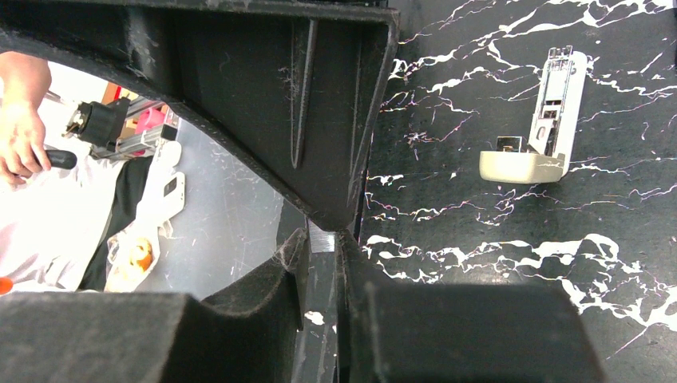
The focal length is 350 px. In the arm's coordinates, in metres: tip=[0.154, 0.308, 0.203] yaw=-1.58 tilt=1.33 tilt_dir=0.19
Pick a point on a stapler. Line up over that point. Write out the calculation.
Stapler: pixel (543, 132)
Where the gripper would land: (320, 235)
Gap right in the image ≈ 0.084 m
Gap up in the image ≈ 0.091 m
Image right, in the arm's axes = (cos(yaw), sin(yaw)) = (cos(-1.58), sin(-1.58)) = (-0.009, -1.000)
Image up, in the arm's axes = (-sin(yaw), cos(yaw)) = (1.000, -0.009)
Move = gap right × image right + gap up × image up = 0.084 × (-0.009, -1.000) + 0.091 × (1.000, -0.009) = (0.090, -0.085) m
New position = tip + move = (0.154, 0.308) + (0.090, -0.085) = (0.244, 0.223) m
Length of the move = √(0.090² + (-0.085)²) = 0.124 m
Lined up to begin with (within 0.02 m)? 0.124 ≥ 0.02, so no
